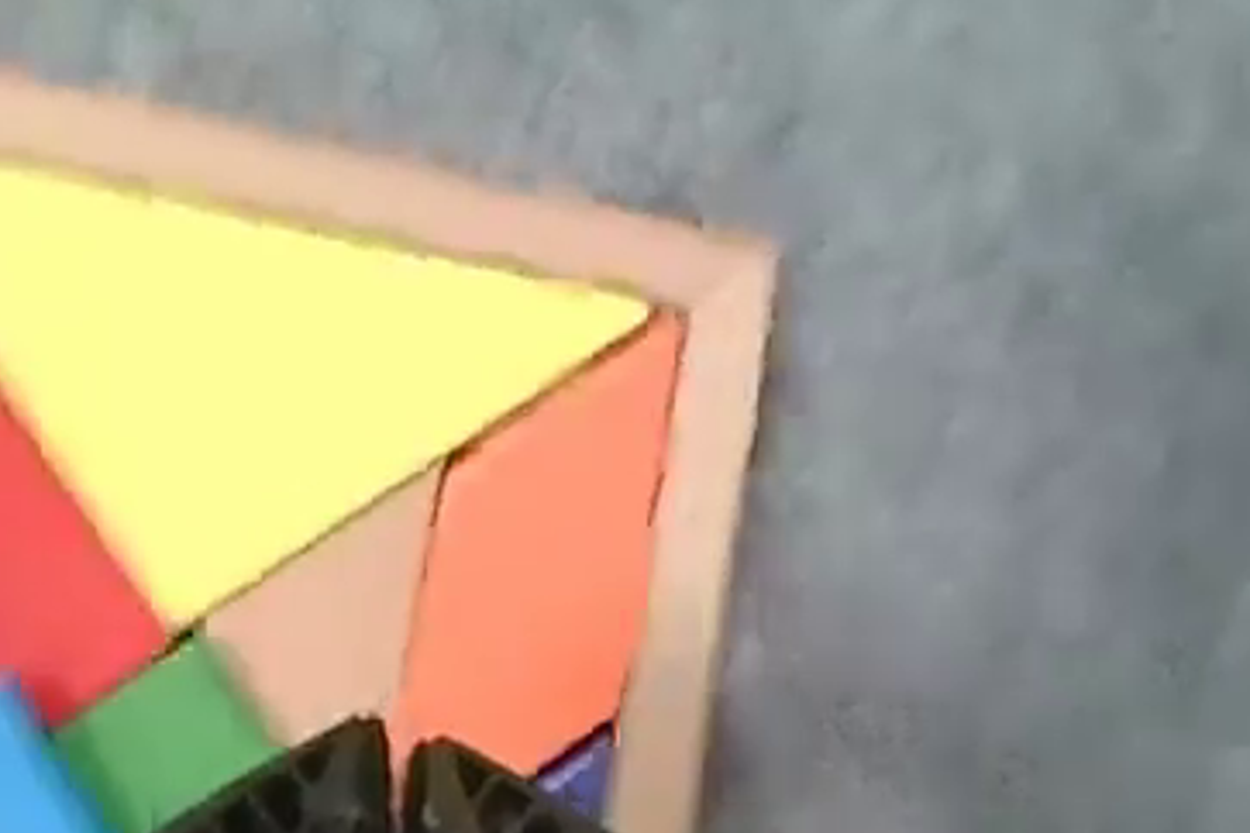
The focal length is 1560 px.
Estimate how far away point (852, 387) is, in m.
0.202
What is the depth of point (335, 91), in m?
0.198
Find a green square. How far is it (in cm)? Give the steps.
Pixel: (173, 734)
Opposite edges: (89, 794), (237, 693)
Size in pixels = sqrt((237 - 89)^2 + (794 - 693)^2) = 179 px
Physical size: about 2.0 cm
Distance = focal length * physical size / size in pixels = 1560 * 2.0 / 179 = 17.4 cm
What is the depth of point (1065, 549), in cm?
20.4
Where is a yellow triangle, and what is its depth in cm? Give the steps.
Pixel: (225, 380)
Opposite edges: (156, 606), (241, 220)
Size in pixels = sqrt((241 - 156)^2 + (606 - 220)^2) = 395 px
Physical size: about 4.7 cm
Distance = focal length * physical size / size in pixels = 1560 * 4.7 / 395 = 18.6 cm
